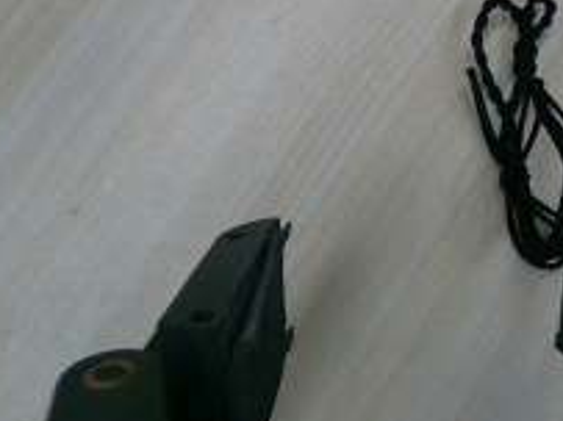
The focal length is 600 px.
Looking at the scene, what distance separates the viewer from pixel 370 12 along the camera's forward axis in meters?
0.15

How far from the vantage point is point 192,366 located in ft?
0.24

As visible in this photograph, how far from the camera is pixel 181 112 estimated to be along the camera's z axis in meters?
0.15

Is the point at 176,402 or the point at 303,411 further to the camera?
the point at 303,411

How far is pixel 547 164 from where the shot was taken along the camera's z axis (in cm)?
14.9

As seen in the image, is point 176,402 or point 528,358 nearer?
point 176,402

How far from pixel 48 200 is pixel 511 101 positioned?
0.12 meters

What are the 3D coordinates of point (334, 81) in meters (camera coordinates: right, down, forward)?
(0.014, -0.033, 0.153)

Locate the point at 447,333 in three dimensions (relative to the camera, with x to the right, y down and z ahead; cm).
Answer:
(4.2, 3.1, 14.6)

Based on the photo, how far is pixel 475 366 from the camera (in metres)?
0.14

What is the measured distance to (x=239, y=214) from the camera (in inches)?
5.93

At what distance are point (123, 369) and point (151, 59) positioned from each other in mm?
101

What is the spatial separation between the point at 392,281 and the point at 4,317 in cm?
9.1

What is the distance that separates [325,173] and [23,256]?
74 millimetres

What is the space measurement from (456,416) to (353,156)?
7.0 centimetres

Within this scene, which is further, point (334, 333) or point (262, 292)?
point (334, 333)

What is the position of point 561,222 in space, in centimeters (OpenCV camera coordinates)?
(7.2, 0.3, 14.6)

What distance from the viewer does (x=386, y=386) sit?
5.74 inches

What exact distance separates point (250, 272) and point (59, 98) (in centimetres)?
9.1

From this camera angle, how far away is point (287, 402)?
5.76 inches

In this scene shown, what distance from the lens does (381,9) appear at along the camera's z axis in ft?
0.51
